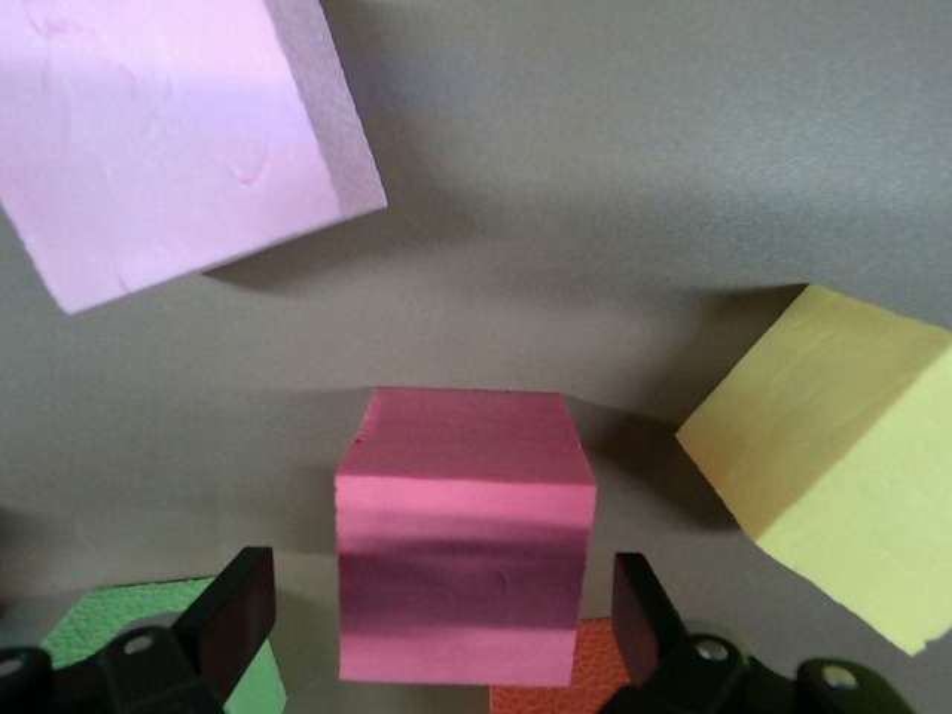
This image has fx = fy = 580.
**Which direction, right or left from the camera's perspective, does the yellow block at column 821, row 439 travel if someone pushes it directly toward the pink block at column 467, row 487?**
Left.

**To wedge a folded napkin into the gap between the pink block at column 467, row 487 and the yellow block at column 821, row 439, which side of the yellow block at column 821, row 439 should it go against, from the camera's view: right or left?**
Left.

